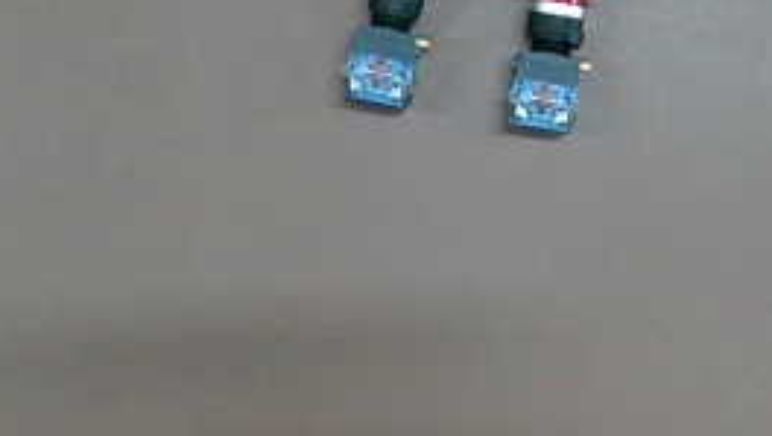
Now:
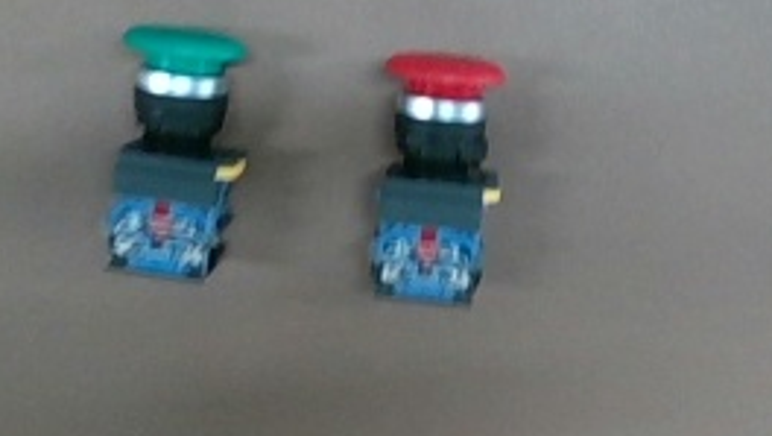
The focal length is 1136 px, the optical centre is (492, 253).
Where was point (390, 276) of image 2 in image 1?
[519, 112]
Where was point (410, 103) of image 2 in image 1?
[539, 4]
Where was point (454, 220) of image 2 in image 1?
[561, 80]
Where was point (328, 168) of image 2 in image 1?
[481, 51]
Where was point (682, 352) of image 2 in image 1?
[699, 187]
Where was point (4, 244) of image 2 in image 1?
[270, 88]
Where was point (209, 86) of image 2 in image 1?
out of view
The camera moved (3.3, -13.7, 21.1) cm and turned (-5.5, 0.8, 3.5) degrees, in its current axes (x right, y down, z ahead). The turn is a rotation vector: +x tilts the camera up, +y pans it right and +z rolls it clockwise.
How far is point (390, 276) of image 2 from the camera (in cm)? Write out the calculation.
Match in image 1: (519, 112)
Lens distortion: small
Corrected for the turn = (519, 112) rotated by (5.5, -0.8, -3.5) degrees = (491, -1)
Disparity in y = -1 - 276 = -277 px
Pixels from centre = -1 - 253 = -254 px
Depth = (focal length * move down - pixels from centre * move ahead) / disparity = (1136 * (-13.7) - (-254) * 21.1) / (-277) = (-15563.2 - (-5359.4)) / (-277) = -10203.8 / (-277) = 36.8 cm
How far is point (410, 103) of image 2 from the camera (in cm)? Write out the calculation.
Match in image 1: (539, 4)
Lens distortion: small
Corrected for the turn = (539, 4) rotated by (5.5, -0.8, -3.5) degrees = (505, -115)
Disparity in y = -115 - 103 = -218 px
Pixels from centre = -115 - 253 = -368 px
Depth = (focal length * move down - pixels from centre * move ahead) / disparity = (1136 * (-13.7) - (-368) * 21.1) / (-218) = (-15563.2 - (-7764.8)) / (-218) = -7798.4 / (-218) = 35.8 cm
